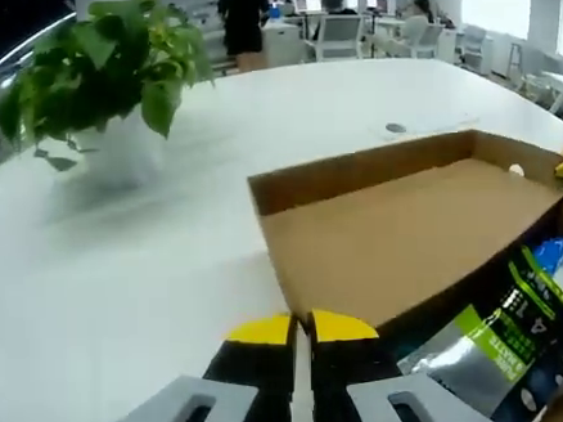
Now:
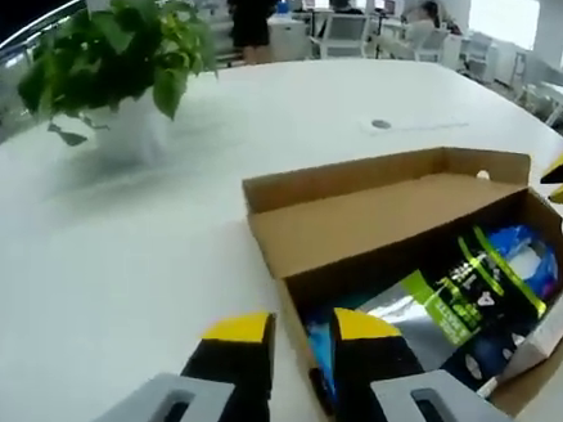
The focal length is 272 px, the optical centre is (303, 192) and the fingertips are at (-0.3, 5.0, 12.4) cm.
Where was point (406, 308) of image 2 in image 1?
[460, 347]
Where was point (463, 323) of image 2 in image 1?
[518, 356]
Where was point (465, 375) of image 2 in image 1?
[520, 409]
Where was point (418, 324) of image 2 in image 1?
[471, 363]
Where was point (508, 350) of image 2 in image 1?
[560, 376]
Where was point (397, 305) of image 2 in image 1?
[453, 347]
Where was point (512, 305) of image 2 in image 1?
[562, 328]
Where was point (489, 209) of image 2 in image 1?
[534, 225]
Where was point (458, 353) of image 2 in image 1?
[514, 389]
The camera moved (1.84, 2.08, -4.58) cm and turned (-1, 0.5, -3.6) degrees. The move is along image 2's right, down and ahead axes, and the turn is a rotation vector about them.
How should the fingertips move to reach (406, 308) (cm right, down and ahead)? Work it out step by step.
Match in image 1: (460, 347)
Lens distortion: too large to triangulate
Depth by eye ~ 19.1 cm
Right of the camera ~ 8.2 cm
Down from the camera ~ 9.2 cm
From the fingertips = (right, down, depth) - fingertips = (8.2, 9.2, 19.1) - (-0.3, 5.0, 12.4) = (8.5, 4.2, 6.7) cm
Would closing now pinch that exact spot? no
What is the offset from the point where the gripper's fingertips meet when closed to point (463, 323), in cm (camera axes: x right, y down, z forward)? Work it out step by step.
Match in image 1: (518, 356)
Lens distortion: too large to triangulate
Depth by eye ~ 16.9 cm
Right of the camera ~ 12.6 cm
Down from the camera ~ 10.3 cm
From the fingertips = (right, down, depth) - fingertips = (12.6, 10.3, 16.9) - (-0.3, 5.0, 12.4) = (12.9, 5.3, 4.5) cm
Would closing now pinch that exact spot? no
